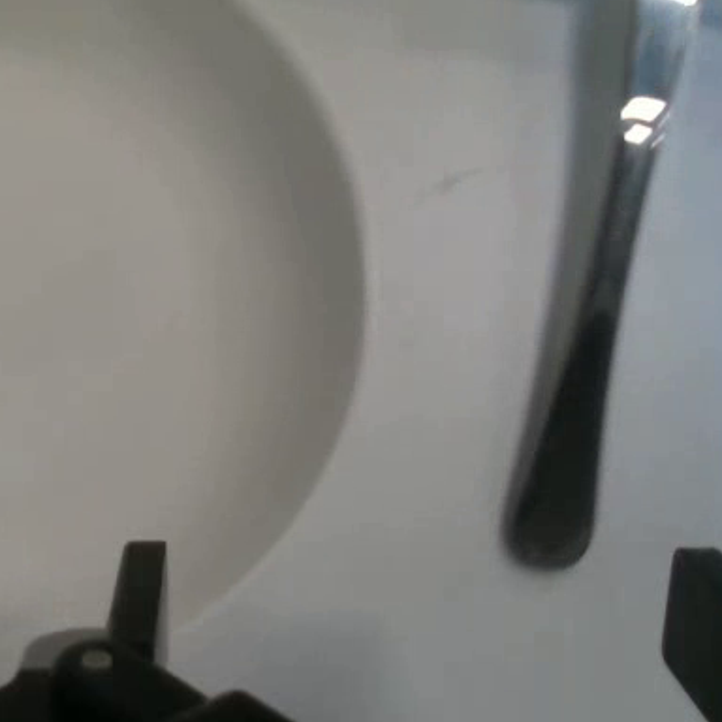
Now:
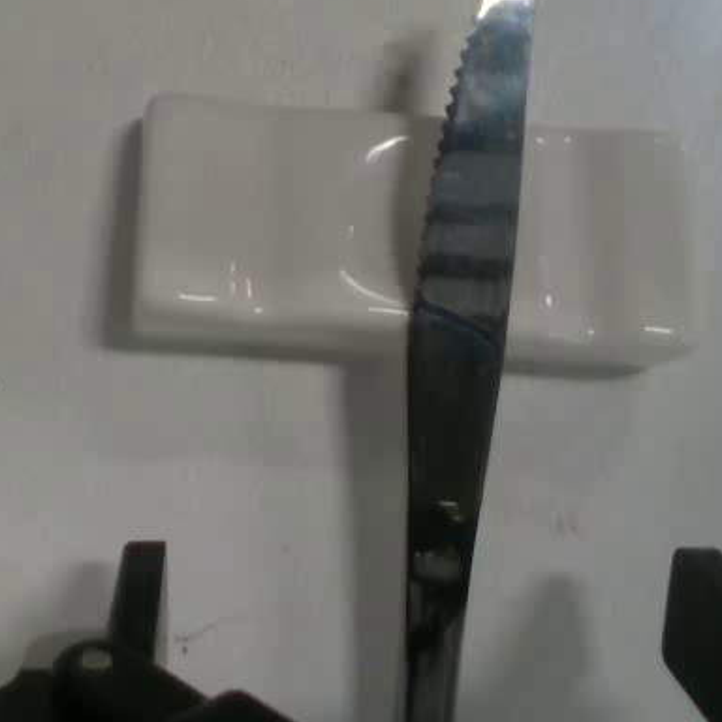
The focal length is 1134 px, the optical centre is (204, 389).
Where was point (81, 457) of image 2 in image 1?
[392, 45]
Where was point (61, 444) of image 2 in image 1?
[379, 35]
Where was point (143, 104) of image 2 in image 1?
out of view
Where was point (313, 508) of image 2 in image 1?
[549, 99]
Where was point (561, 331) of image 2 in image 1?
out of view
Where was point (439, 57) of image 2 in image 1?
out of view
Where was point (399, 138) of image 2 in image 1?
out of view
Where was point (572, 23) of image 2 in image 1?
out of view
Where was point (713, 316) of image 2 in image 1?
out of view
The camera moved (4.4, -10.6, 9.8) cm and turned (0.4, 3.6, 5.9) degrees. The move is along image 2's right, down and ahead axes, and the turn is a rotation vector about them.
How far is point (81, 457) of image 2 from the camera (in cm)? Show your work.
Same point in image 1: (392, 45)
Lens distortion: small
Without the rotation = (392, 45) rotated by (-0.4, -3.6, -5.9) degrees = (284, 42)
Shift in y = 42 - 457 = -415 px
Pixels from centre = 42 - 389 = -347 px
Depth = (focal length × move down - pixels from centre × move ahead) / shift = (1134 × (-10.6) - (-347) × 9.8) / (-415) = (-12020.4 - (-3400.6)) / (-415) = -8619.8 / (-415) = 20.8 cm
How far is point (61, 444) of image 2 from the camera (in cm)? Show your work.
Same point in image 1: (379, 35)
Lens distortion: small
Without the rotation = (379, 35) rotated by (-0.4, -3.6, -5.9) degrees = (270, 34)
Shift in y = 34 - 444 = -410 px
Pixels from centre = 34 - 389 = -355 px
Depth = (focal length × move down - pixels from centre × move ahead) / shift = (1134 × (-10.6) - (-355) × 9.8) / (-410) = (-12020.4 - (-3479)) / (-410) = -8541.4 / (-410) = 20.8 cm
